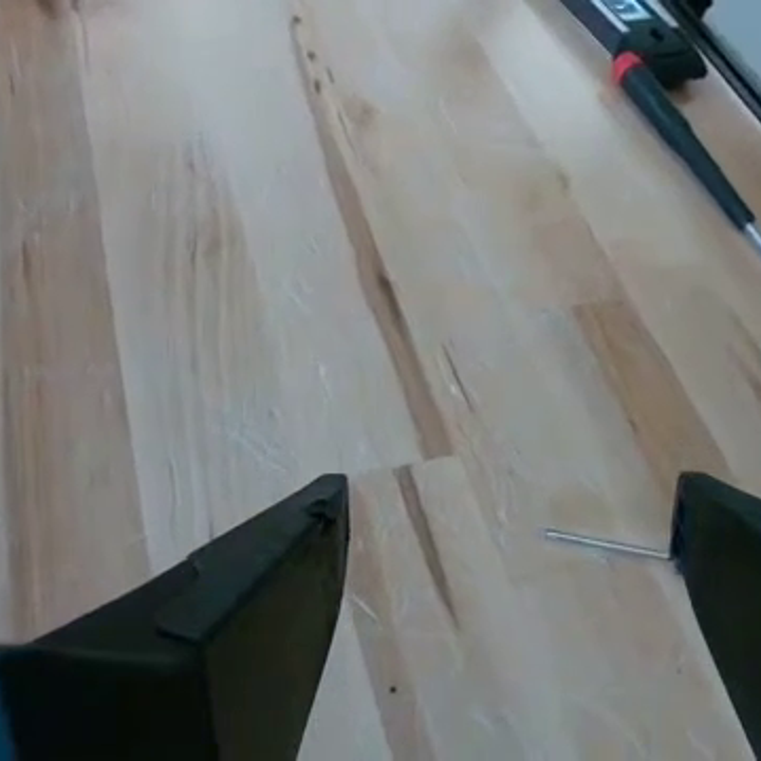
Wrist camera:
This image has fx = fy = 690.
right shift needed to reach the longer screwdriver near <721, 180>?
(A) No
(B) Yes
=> B
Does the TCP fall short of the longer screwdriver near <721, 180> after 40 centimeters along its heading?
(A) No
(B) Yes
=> A
